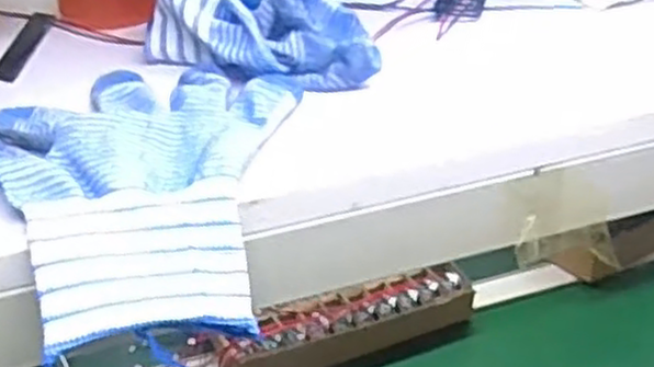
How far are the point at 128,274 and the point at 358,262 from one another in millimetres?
121

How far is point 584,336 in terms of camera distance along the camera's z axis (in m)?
1.07

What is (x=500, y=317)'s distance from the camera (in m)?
1.00

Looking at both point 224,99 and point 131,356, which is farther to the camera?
point 131,356

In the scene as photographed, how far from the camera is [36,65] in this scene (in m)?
0.44

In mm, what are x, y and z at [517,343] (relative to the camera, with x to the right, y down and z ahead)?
(233, 197, 1017)

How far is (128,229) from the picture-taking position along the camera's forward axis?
0.977 feet

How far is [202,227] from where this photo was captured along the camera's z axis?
29.9cm

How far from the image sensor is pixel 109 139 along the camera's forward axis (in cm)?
33.1

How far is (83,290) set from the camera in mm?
284

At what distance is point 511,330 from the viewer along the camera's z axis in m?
1.01

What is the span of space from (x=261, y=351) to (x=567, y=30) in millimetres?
540

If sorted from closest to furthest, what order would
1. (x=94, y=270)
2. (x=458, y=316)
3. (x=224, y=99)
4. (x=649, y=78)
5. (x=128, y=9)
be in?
(x=94, y=270) < (x=224, y=99) < (x=649, y=78) < (x=128, y=9) < (x=458, y=316)

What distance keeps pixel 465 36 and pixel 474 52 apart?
17 mm

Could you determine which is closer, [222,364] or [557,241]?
[557,241]

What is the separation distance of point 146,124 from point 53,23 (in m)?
0.18

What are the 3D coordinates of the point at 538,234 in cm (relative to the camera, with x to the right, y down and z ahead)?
(9.5, 2.4, 37.8)

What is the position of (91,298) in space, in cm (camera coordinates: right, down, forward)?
(-8.3, 4.1, 28.3)

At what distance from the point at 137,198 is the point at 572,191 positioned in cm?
19.4

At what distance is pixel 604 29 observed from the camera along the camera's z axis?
1.507 ft

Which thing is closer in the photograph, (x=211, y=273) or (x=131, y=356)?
(x=211, y=273)

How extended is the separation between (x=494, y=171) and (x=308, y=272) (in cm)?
9.2

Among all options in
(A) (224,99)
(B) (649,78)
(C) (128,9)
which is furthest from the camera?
(C) (128,9)
